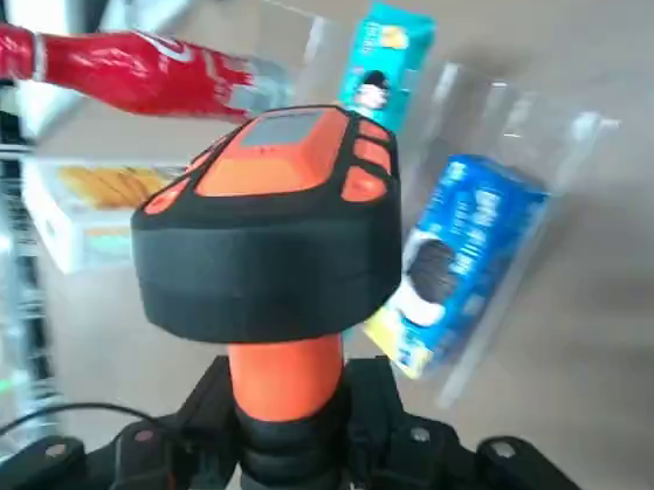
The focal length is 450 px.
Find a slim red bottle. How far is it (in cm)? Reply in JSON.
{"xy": [129, 69], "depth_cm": 27.1}
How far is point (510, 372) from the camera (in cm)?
40.2
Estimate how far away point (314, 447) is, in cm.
10.8
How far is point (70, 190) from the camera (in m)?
0.298
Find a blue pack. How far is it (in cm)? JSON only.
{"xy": [467, 255], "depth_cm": 33.0}
